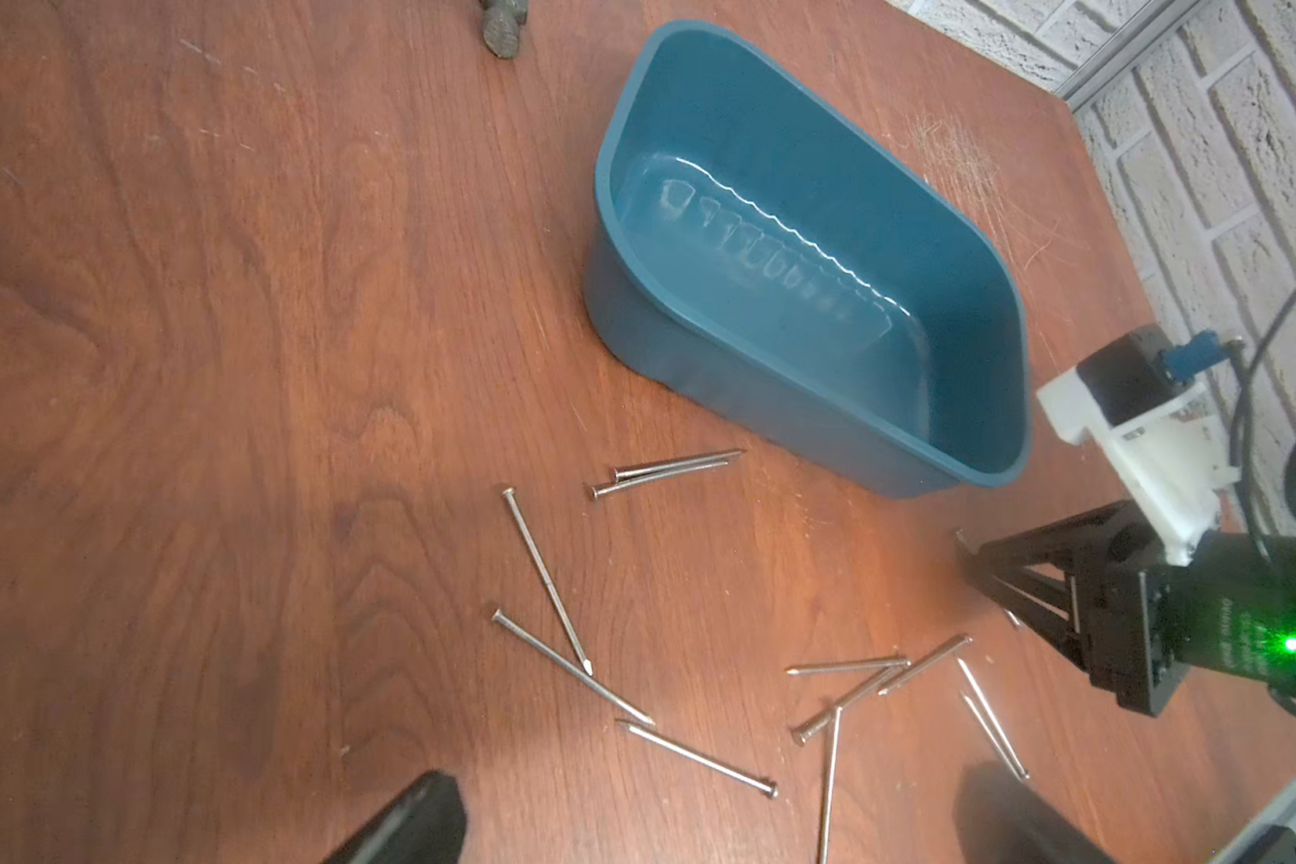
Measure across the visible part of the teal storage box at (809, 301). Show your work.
Actual span ≈ 17.0 cm
Opposite edges: (745, 426), (887, 152)
Span in pixels = √((887 − 745)² + (426 − 152)²) = 309 px
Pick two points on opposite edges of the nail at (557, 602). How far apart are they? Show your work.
Actual span ≈ 7.6 cm
Opposite edges: (506, 488), (590, 675)
Span in pixels = √((590 − 506)² + (675 − 488)²) = 205 px
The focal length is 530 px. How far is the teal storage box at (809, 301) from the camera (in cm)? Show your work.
Distance from the camera = focal length × actual span ÷ span in pixels = 530 × 17.0 ÷ 309 = 29.2 cm
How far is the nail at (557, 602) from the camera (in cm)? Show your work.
Distance from the camera = focal length × actual span ÷ span in pixels = 530 × 7.6 ÷ 205 = 19.6 cm
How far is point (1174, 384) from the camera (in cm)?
22.4
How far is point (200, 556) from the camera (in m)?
0.16
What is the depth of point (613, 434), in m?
0.24
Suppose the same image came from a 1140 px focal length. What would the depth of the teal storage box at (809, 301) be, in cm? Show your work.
Distance from the camera = focal length × actual span ÷ span in pixels = 1140 × 17.0 ÷ 309 = 62.7 cm
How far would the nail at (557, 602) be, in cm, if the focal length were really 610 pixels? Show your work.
Distance from the camera = focal length × actual span ÷ span in pixels = 610 × 7.6 ÷ 205 = 22.6 cm
